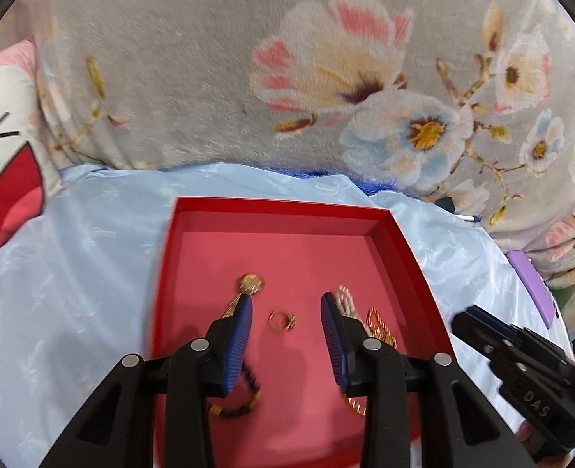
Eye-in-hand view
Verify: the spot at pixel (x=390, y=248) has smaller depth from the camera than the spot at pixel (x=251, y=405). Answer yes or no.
no
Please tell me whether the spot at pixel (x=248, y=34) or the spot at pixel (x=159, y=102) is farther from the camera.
the spot at pixel (x=159, y=102)
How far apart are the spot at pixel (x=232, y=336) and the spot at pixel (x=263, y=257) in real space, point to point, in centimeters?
16.5 cm
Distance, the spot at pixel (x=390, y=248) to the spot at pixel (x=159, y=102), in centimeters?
34.5 cm
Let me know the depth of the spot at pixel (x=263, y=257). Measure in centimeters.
24.6 cm
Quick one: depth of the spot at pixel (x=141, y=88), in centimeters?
22.2 cm
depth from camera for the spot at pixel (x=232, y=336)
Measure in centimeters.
8.2 cm
